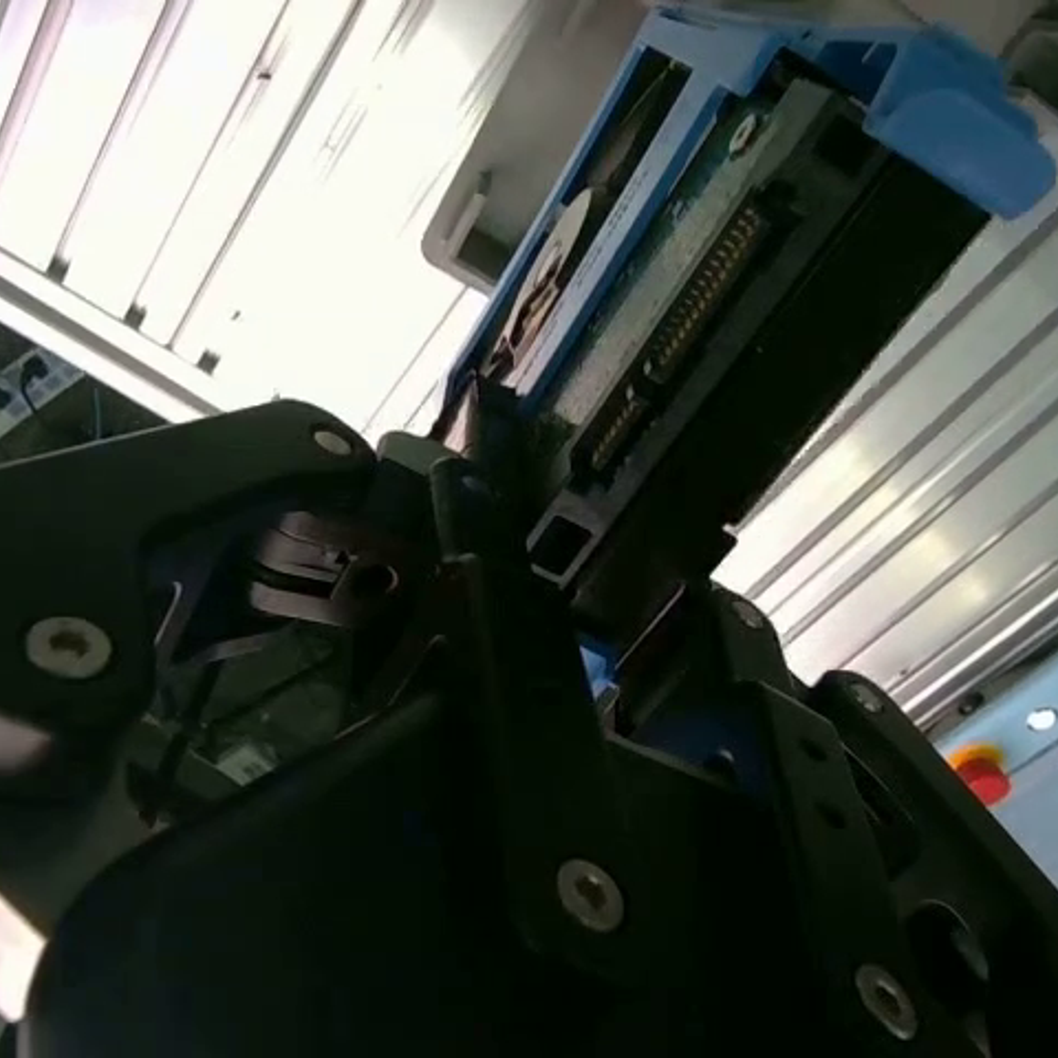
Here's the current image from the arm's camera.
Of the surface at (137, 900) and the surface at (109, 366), the surface at (109, 366) is lower.
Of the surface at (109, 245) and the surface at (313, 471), the surface at (313, 471) is higher.
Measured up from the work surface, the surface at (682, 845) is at 355 millimeters.
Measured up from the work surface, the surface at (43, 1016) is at 383 millimeters.
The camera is 410 millimeters above the work surface.
